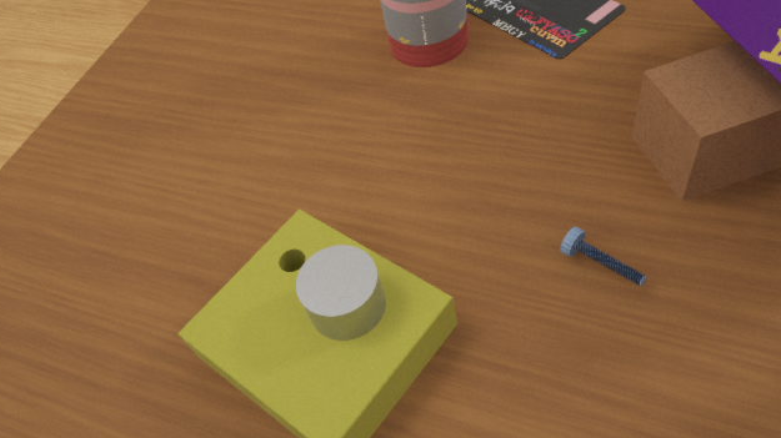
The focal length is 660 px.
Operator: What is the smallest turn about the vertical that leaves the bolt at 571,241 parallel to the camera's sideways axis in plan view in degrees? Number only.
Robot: 43
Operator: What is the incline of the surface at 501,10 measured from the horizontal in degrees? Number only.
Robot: 0
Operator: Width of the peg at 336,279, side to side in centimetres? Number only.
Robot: 3.0
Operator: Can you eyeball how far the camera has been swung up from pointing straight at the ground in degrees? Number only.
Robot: 38
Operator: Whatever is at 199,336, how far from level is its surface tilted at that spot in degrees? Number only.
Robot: 0
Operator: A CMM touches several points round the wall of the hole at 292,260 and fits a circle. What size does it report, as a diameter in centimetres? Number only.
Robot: 1.1
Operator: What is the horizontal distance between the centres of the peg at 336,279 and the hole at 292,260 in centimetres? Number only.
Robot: 3.3
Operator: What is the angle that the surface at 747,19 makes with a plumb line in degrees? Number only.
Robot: 26
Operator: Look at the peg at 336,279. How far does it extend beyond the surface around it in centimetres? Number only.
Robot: 1.9
